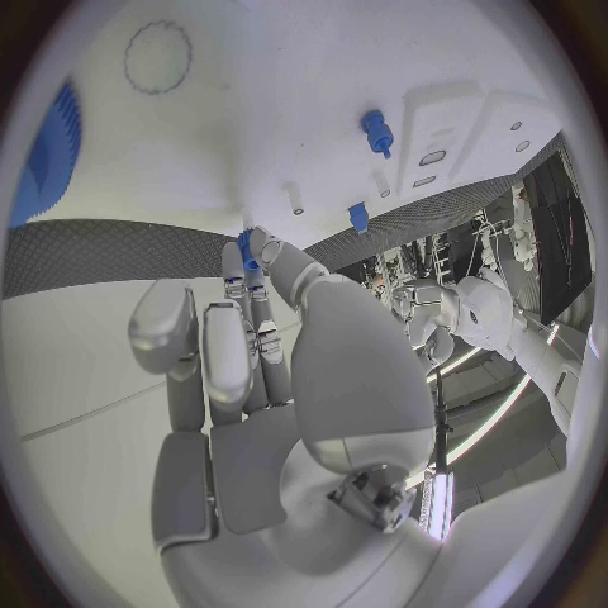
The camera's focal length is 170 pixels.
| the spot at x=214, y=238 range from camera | 157 millimetres |
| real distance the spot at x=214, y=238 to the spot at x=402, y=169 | 182 millimetres |
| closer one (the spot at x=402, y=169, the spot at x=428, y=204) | The spot at x=402, y=169 |
